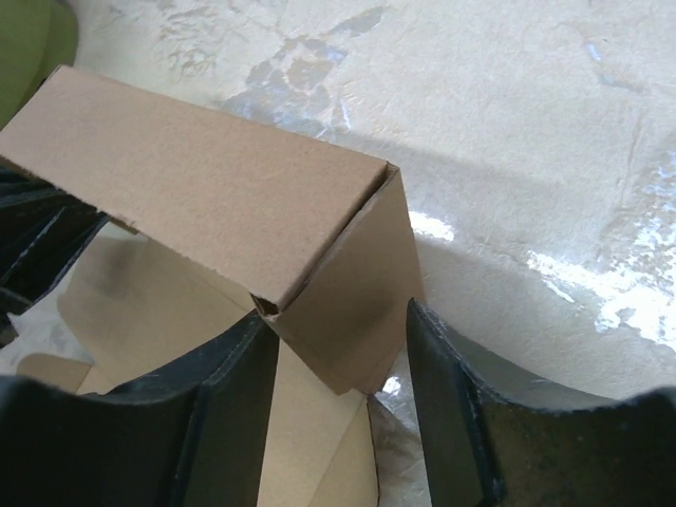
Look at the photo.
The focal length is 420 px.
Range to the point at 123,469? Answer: 0.051 m
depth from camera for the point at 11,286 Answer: 0.203 m
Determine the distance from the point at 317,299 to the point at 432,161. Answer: 0.110 m
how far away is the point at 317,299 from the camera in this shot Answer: 0.111 m
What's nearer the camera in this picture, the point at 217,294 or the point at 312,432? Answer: the point at 312,432
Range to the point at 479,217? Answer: 0.180 m
